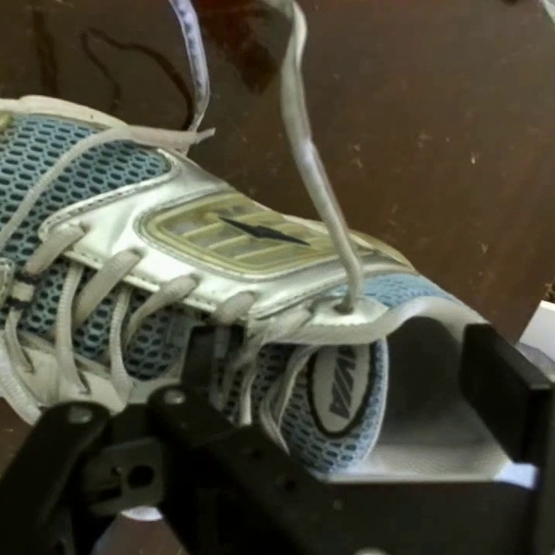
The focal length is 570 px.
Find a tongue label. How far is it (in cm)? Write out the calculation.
Location: (340, 371)
Edge pixels: (308, 391), (369, 391)
Size in the image = 369 - 308 = 61 px
True size ~ 1.8 cm
Distance = focal length * true size / size in the image = 570 * 1.8 / 61 = 16.8 cm
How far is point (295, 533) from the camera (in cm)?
7.5
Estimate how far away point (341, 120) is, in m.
0.274
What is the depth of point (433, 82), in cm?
29.2
